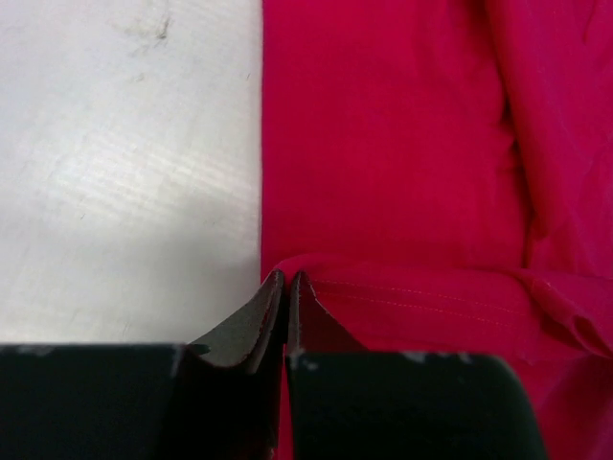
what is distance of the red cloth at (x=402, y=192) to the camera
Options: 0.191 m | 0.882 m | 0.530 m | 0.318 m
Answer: 0.191 m
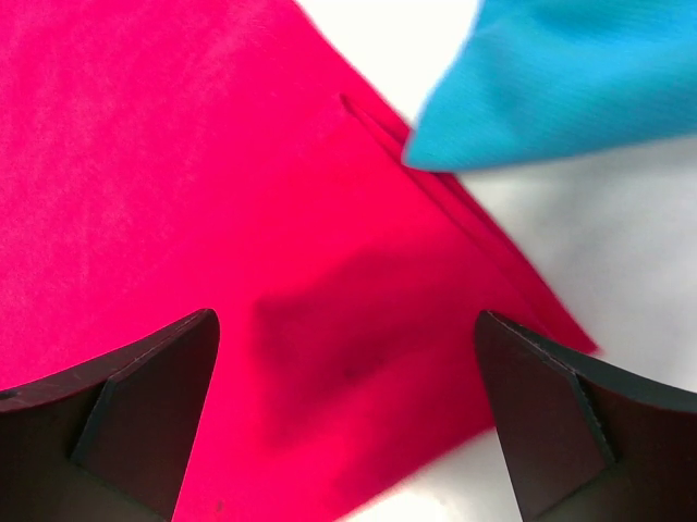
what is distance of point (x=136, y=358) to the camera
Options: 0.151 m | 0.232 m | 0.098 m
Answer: 0.098 m
